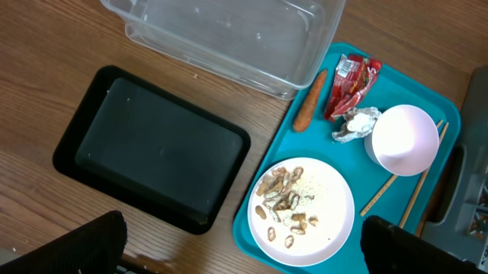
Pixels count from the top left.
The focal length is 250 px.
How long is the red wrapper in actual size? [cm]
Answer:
11.8 centimeters
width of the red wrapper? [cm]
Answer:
5.7 centimeters
